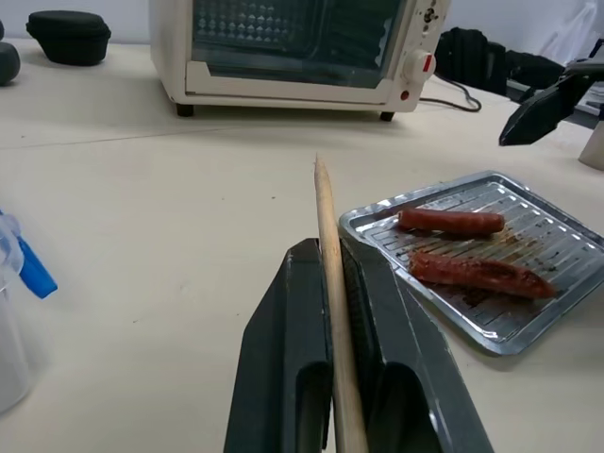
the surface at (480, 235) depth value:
29.3 cm
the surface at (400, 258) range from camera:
24.7 cm
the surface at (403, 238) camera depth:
26.8 cm
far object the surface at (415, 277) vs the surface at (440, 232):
the surface at (440, 232)
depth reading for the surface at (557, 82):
25.0 cm
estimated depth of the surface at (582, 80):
24.2 cm
